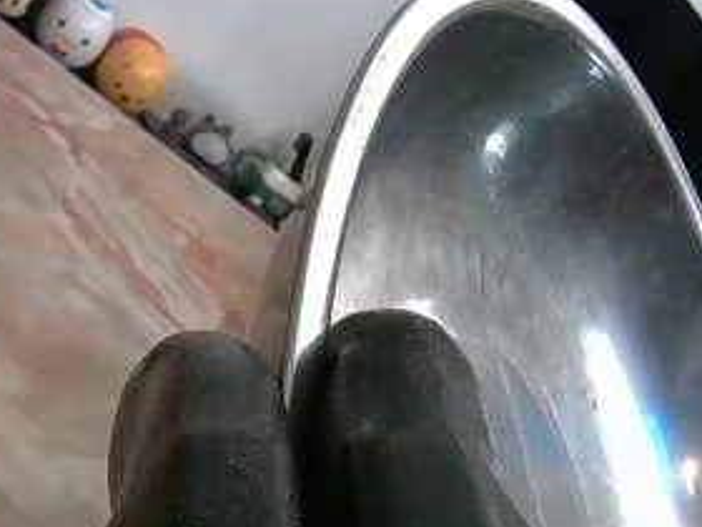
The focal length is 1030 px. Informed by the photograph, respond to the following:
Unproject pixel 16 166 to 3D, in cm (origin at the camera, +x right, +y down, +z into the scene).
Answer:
(-20.0, -5.8, 59.4)

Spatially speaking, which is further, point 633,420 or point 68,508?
point 68,508

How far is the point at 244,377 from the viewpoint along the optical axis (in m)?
0.086

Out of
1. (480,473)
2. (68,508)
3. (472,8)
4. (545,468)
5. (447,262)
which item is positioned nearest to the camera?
(480,473)

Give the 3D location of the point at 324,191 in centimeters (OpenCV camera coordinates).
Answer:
(-0.3, -0.7, 10.7)

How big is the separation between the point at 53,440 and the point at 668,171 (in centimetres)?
27.1

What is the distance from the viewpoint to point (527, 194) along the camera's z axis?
214 millimetres

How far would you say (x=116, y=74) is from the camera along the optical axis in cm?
145.4

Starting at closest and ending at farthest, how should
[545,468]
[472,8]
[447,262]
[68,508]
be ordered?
1. [472,8]
2. [447,262]
3. [545,468]
4. [68,508]

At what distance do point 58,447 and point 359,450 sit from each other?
0.350 metres

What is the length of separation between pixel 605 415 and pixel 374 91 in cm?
14.6

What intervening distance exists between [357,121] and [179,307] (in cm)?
52.2

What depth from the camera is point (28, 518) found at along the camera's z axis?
353mm

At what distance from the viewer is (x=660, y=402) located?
251 mm

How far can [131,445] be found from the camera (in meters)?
0.084

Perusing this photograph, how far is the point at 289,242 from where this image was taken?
10.9cm

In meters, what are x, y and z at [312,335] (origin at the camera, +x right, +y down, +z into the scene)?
(-0.004, 0.007, 0.098)

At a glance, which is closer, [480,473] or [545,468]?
[480,473]

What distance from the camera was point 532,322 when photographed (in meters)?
0.223

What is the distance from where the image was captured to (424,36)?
0.449 ft

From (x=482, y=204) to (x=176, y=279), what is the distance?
476 mm

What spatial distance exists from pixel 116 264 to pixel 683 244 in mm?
413
